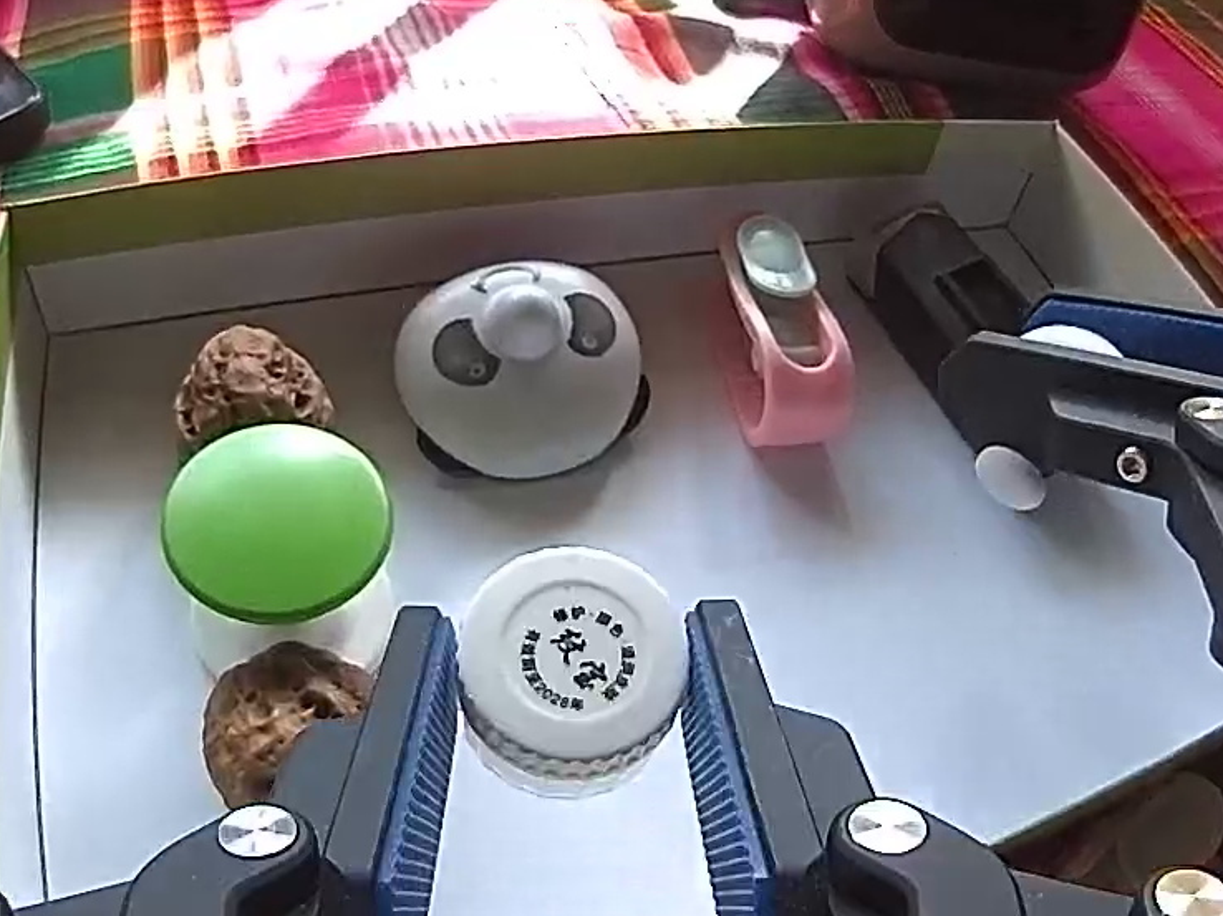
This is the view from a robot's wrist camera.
[request] Should I advise someone starting from the pink gadget at (789, 365) to search to the left in the image for the white round gadget at (522, 373)?
[reply] yes
[request] Sorting objects by depth in ascending order, with depth measured from the camera, which comes first, the pink gadget at (789, 365) or the white round bottle cap at (567, 635)?
[reply] the white round bottle cap
[request] If y counts upward from the bottom of the image, does max(y of the white round bottle cap at (567, 635), y of the pink gadget at (789, 365)) equal the y of the white round bottle cap at (567, 635)?
[reply] no
[request] If the pink gadget at (789, 365) were shoved straight toward the white round bottle cap at (567, 635), which way would it slide in the camera's view, left or right?
[reply] left
